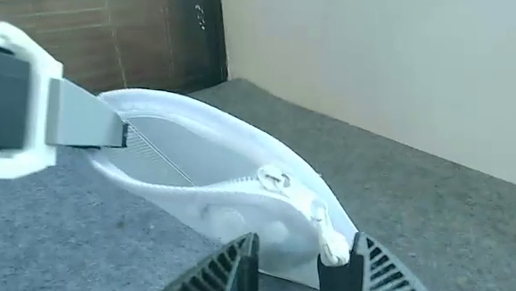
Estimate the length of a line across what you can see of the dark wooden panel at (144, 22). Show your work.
True size ≈ 33.1 cm
Edges: (10, 22), (222, 22)
Apparent size = 222 − 10 = 212 px
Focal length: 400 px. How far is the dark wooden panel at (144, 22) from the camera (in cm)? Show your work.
Depth = focal length × true size / apparent size = 400 × 33.1 / 212 = 62.5 cm
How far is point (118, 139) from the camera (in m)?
0.197
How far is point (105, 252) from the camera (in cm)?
36.5
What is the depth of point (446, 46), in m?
0.455
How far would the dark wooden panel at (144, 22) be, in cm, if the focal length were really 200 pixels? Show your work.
Depth = focal length × true size / apparent size = 200 × 33.1 / 212 = 31.2 cm
